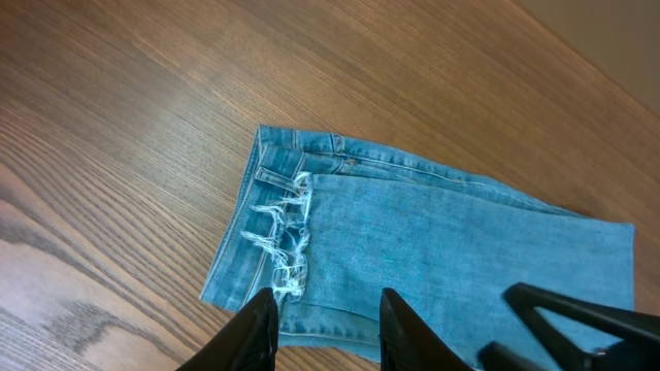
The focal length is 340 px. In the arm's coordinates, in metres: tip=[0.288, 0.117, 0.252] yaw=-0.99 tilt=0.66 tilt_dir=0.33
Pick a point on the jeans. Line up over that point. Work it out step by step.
Jeans: pixel (363, 220)
Where the gripper would land: (283, 264)
Error right in the picture: about 0.079 m
Error up in the picture: about 0.044 m
Picture right, in the arm's axes = (cos(yaw), sin(yaw)) = (cos(-0.99), sin(-0.99)) = (0.549, -0.836)
Picture up, in the arm's axes = (-sin(yaw), cos(yaw)) = (0.836, 0.549)
Move = error right * picture right + error up * picture up = 0.079 * (0.549, -0.836) + 0.044 * (0.836, 0.549) = (0.080, -0.042) m
New position = tip + move = (0.288, 0.117) + (0.080, -0.042) = (0.368, 0.075) m
Distance to move = sqrt(0.080^2 + (-0.042)^2) = 0.090 m
Lined up already (within 0.02 m)? 0.090 >= 0.02, so no
